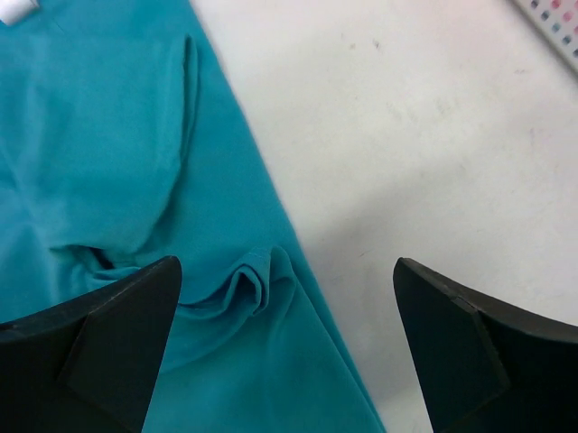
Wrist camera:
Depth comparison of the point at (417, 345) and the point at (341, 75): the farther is the point at (341, 75).
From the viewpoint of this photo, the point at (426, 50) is 25.2 cm away.
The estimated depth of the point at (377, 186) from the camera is 23.2 cm.
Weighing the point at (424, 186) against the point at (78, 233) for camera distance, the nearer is the point at (78, 233).
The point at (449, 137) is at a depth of 24.0 cm.
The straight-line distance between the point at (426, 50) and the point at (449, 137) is 6.7 cm.
